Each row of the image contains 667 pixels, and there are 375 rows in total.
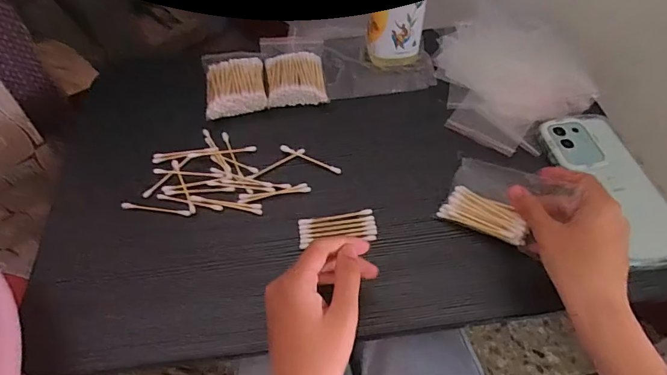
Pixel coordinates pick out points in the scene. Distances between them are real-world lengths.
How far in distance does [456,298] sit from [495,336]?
529 mm

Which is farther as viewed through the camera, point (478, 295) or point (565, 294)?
point (478, 295)

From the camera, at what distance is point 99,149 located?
886mm

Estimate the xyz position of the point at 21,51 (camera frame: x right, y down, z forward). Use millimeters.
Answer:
(-378, -165, 516)

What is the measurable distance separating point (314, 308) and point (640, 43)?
573mm

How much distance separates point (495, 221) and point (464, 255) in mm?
41

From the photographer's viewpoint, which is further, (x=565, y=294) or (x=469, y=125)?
(x=469, y=125)

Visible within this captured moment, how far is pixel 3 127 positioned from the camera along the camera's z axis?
53.5cm

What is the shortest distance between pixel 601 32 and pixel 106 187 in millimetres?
893

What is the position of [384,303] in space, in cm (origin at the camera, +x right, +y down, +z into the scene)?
(4.3, 9.8, 36.0)

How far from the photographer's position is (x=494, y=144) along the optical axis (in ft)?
1.444

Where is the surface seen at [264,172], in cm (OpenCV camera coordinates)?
(-7.1, -1.5, 43.8)

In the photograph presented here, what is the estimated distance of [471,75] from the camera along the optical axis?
487 millimetres

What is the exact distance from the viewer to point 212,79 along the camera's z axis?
49.1 centimetres

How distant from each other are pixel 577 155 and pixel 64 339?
51.2 cm

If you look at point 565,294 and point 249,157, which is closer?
point 565,294

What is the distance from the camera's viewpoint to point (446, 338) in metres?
0.367

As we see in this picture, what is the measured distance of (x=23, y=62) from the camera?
52.2 cm

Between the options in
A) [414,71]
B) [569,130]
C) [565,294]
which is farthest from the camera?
[414,71]

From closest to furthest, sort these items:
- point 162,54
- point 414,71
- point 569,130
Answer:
point 569,130
point 414,71
point 162,54

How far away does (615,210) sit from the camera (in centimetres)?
31.9

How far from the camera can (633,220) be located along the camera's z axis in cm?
39.2

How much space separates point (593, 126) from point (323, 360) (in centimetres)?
37.2
